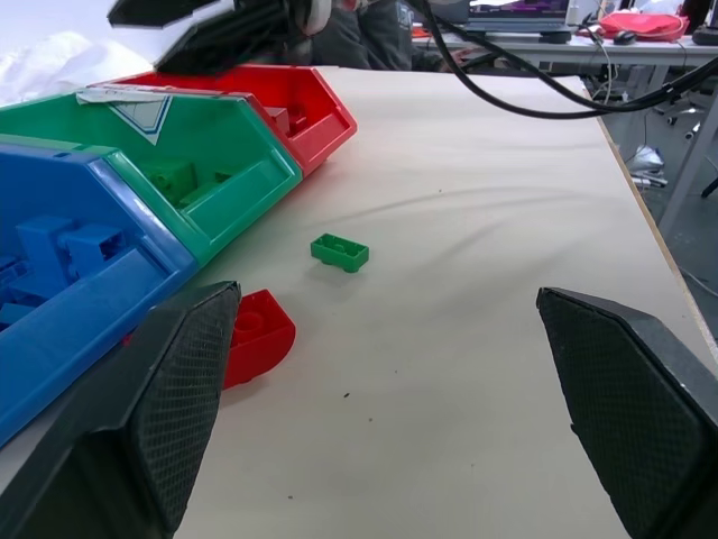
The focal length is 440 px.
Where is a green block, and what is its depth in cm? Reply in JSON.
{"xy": [334, 252], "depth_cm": 25.4}
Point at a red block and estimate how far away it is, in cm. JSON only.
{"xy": [263, 337], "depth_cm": 17.5}
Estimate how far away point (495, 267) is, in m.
0.254
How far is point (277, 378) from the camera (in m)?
0.189
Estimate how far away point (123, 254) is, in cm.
18.6
